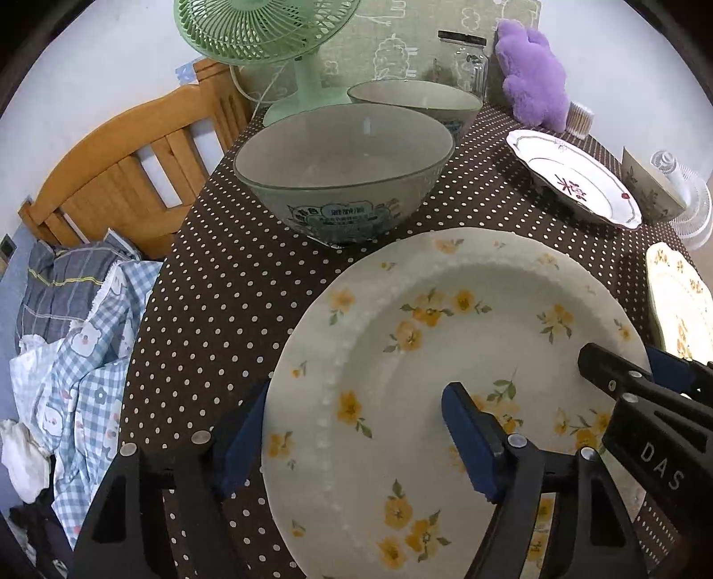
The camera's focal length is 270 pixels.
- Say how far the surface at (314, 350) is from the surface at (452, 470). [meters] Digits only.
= 0.082
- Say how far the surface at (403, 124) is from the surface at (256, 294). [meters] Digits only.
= 0.151
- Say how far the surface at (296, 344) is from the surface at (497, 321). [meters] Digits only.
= 0.103
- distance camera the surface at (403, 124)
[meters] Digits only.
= 0.153
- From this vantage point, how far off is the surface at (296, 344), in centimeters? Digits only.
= 11.1
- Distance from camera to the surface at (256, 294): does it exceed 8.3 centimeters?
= yes
